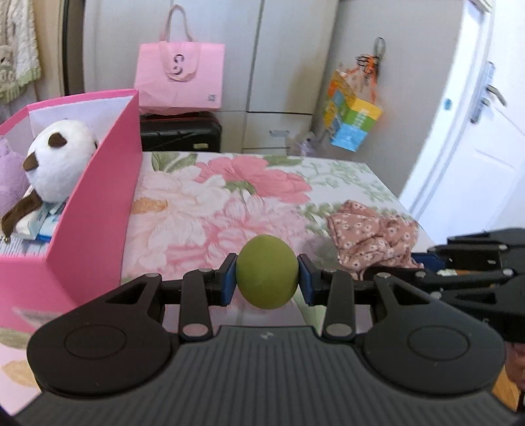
Teleop here, how wide is the green ball so I can set the jaws? [cm] No need to be exact. Reply in plain English.
Answer:
I'd put it at 3 centimeters.
How far is the white panda plush located at <59, 154> from where the picture was taken? [cm] No need to be exact. Reply in plain English.
Answer:
Somewhere near 15 centimeters.
how far is the white panda plush located at <59, 154> from the pink box located at <81, 263> in real life
[cm] No need to be exact. Reply in plain English.
Answer:
Around 11 centimeters, point to point.
How far away does the pink box sit from the point where this was shot? [cm] No need to be exact. Reply in plain English.
Answer:
That's 11 centimeters.
